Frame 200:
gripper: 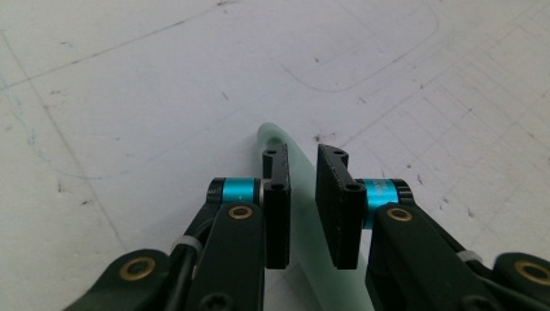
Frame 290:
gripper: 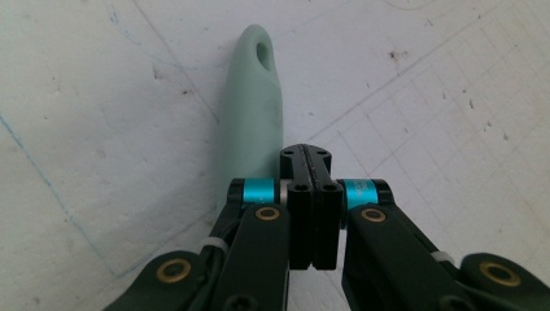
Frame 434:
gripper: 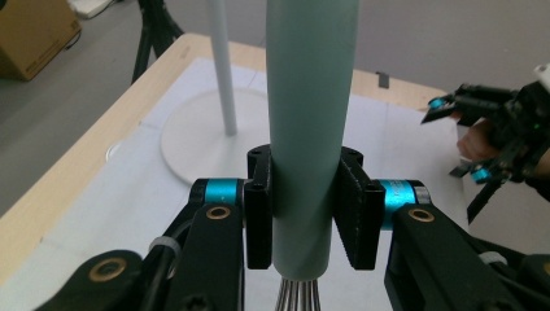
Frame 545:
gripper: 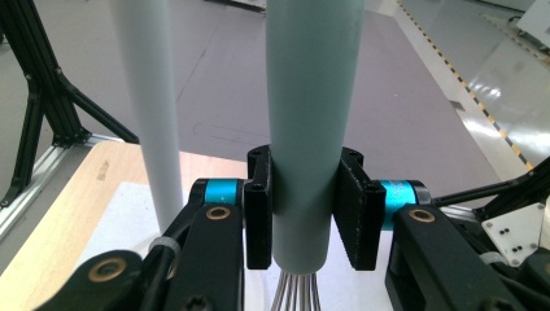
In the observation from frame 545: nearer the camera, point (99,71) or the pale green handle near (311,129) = pale green handle near (311,129)
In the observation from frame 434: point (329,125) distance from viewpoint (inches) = 3.2
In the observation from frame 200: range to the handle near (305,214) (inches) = 4.1
